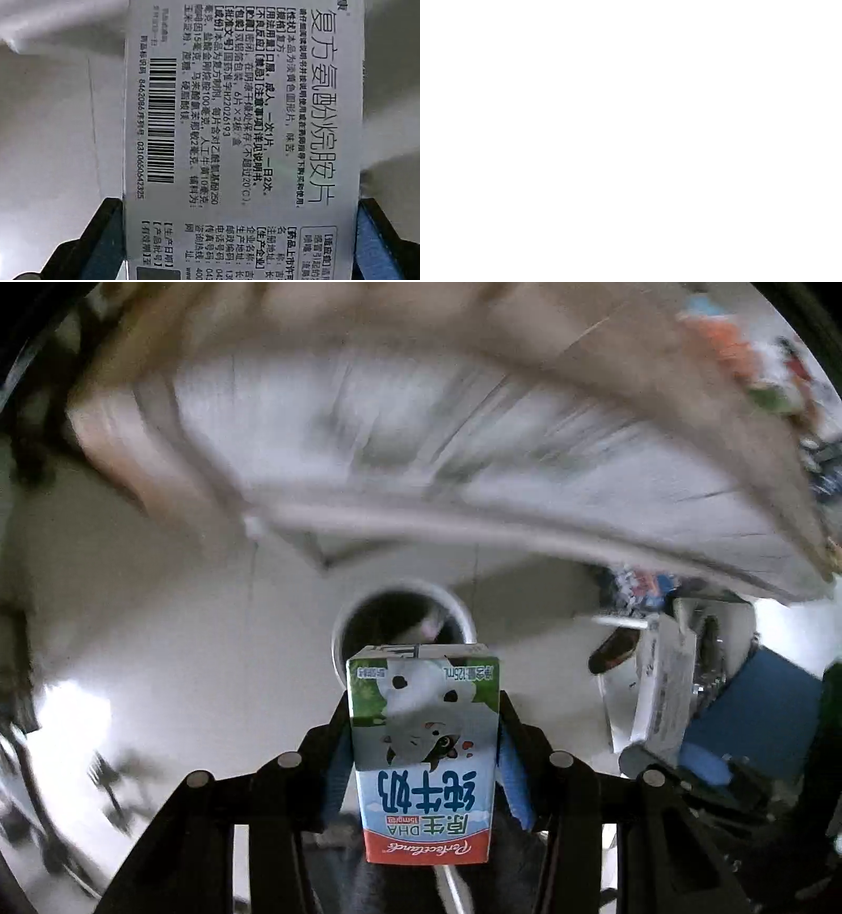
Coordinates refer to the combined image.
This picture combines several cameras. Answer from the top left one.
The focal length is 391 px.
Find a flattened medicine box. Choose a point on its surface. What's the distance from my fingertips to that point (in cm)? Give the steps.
Where the fingertips would meet: at (243, 211), depth ~ 12.9 cm
Flattened medicine box: at (242, 168), depth ~ 11.8 cm
Ahead = object depth - fingertip depth = 11.8 - 12.9 = -1.1 cm
Right of the fingertips ~ 0.0 cm
Down from the fingertips ~ -1.7 cm
Distance = sqrt(ahead**2 + right**2 + down**2) = sqrt((-1.1)**2 + 0.0**2 + (-1.7)**2) = 2.0 cm
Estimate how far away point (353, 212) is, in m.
0.119
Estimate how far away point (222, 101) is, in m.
0.119
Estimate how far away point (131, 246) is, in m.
0.116
